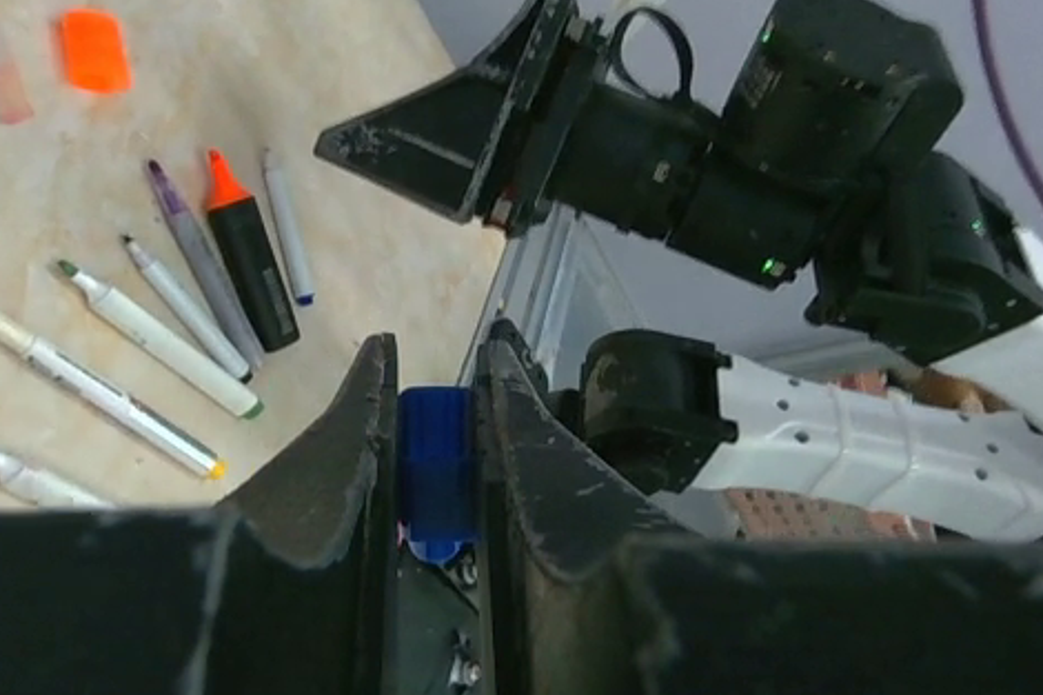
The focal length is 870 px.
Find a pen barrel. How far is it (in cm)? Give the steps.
Location: (238, 227)
Edge pixels: (230, 205), (278, 346)
Apparent size = √((278 − 230)² + (346 − 205)²) = 149 px
Actual size ≈ 7.0 cm
Distance from the camera = focal length × actual size / apparent size = 870 × 7.0 / 149 = 40.9 cm
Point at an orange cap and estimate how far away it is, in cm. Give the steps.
Location: (96, 58)
Edge pixels: (90, 10), (100, 91)
Apparent size = √((100 − 90)² + (91 − 10)²) = 82 px
Actual size ≈ 3.5 cm
Distance from the camera = focal length × actual size / apparent size = 870 × 3.5 / 82 = 37.1 cm
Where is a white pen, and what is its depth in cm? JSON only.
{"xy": [120, 405], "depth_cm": 33.3}
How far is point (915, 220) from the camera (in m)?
0.33
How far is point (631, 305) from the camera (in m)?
0.85
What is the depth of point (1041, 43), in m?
0.61
